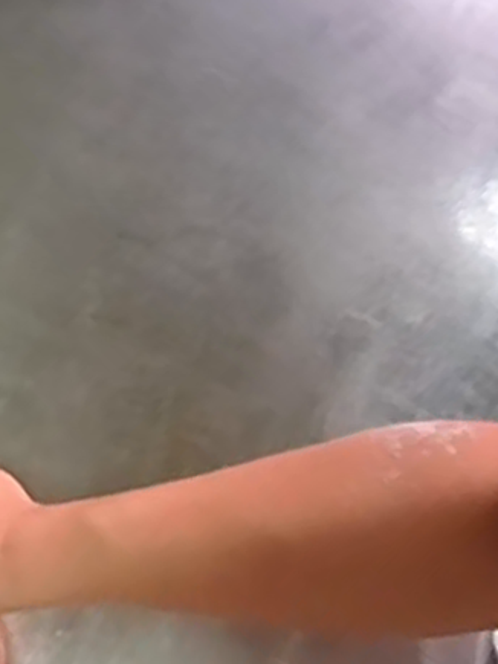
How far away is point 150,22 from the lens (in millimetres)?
711

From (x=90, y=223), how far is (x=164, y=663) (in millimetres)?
285

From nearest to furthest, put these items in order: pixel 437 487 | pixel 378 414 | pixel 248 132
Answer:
pixel 437 487, pixel 378 414, pixel 248 132

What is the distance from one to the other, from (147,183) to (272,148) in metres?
0.091

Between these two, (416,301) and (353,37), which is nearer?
(416,301)

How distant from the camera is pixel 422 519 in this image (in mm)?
433

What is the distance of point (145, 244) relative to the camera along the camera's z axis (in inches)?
25.62

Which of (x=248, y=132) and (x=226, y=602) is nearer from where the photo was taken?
(x=226, y=602)

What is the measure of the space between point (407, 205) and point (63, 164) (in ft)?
0.790

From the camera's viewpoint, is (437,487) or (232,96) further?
(232,96)

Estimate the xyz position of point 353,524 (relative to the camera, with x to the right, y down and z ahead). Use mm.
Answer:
(45, 84, 436)

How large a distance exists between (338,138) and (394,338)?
0.501 feet

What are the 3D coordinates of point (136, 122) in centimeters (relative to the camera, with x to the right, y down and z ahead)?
(-8.1, -15.0, 68.4)

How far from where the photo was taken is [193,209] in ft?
2.165

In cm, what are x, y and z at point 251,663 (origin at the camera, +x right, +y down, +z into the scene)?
(0.0, 18.7, 56.5)

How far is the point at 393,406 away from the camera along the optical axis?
0.614m

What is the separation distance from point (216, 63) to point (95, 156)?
0.112 m

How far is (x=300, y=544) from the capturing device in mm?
438

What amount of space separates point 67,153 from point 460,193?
275mm

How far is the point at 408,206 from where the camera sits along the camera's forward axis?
0.666m

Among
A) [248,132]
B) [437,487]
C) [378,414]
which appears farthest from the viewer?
[248,132]

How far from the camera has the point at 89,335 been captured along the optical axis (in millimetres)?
627

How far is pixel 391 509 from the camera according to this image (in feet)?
1.428
